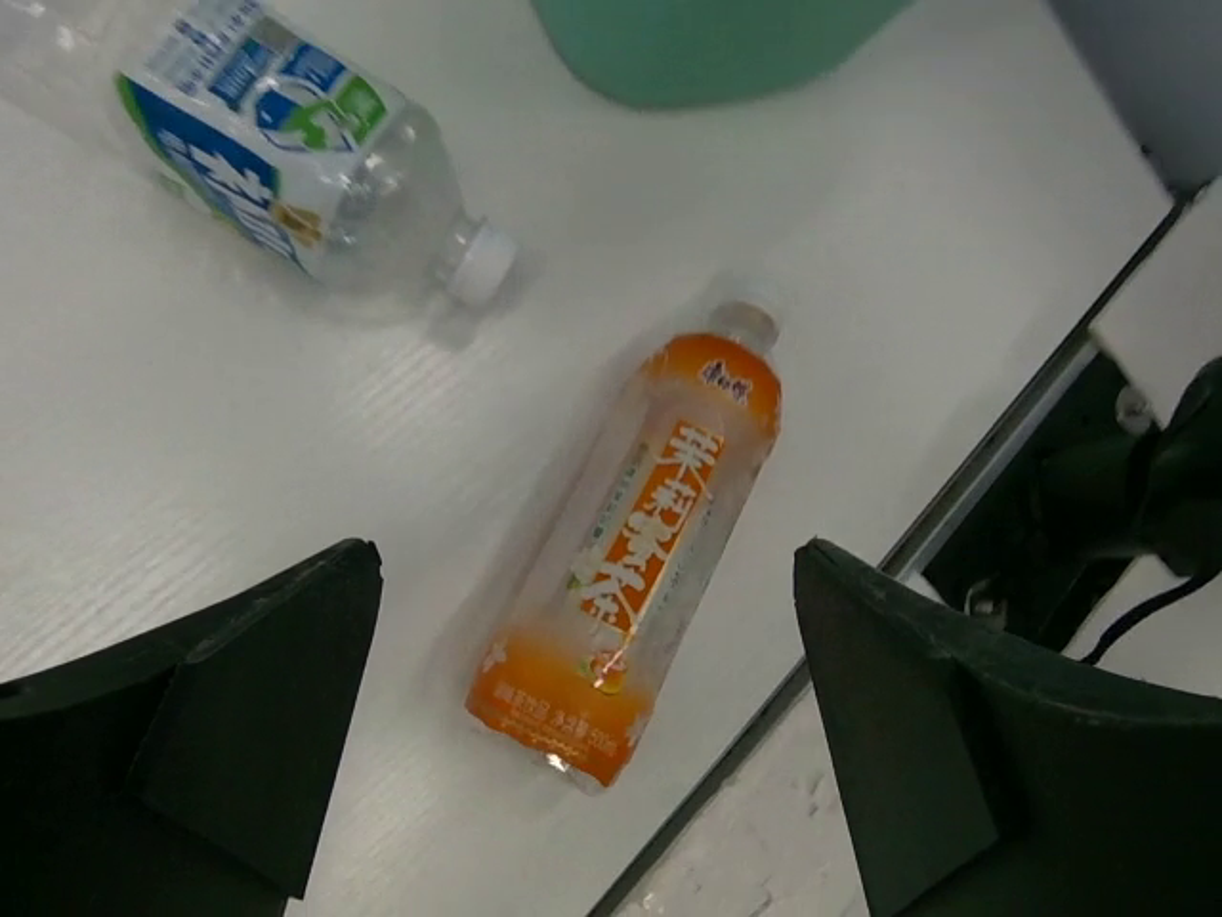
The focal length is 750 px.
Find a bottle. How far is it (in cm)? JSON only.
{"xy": [569, 673], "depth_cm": 24.9}
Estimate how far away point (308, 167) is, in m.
0.237
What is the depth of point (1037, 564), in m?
0.408
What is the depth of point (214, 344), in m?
0.277
